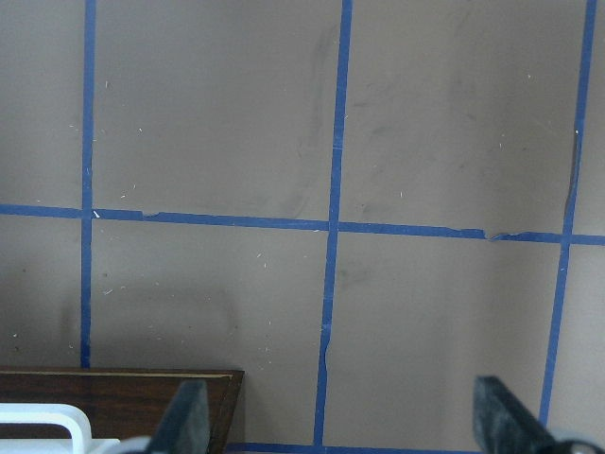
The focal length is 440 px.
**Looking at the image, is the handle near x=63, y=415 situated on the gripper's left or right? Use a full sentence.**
Horizontally, the handle near x=63, y=415 is offset from the gripper to the left.

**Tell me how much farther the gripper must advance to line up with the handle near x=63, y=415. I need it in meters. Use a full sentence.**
The remaining forward travel before the fingers are even with the handle near x=63, y=415 is 0.104 meters.

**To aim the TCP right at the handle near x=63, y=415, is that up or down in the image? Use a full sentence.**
As shown by the wrist cam, the gripper reaches the handle near x=63, y=415 in aim by moving down.

